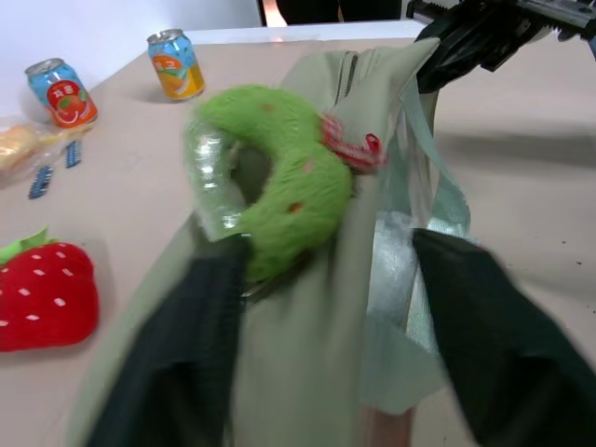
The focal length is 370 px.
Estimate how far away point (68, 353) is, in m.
0.267
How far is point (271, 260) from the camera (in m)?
0.110
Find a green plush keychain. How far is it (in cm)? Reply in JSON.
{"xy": [296, 214], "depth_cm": 11.0}
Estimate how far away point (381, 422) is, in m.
0.197
